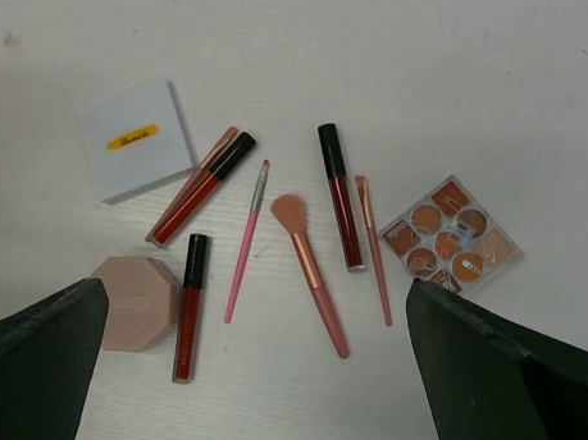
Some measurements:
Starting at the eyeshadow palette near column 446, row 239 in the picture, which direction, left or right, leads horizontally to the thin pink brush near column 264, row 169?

left

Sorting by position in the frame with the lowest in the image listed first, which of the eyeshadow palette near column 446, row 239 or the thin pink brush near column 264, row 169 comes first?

the eyeshadow palette

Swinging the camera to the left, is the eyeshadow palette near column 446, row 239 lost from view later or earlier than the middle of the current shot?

earlier

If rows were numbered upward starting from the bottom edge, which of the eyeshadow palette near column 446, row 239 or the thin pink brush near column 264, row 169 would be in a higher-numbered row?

the thin pink brush

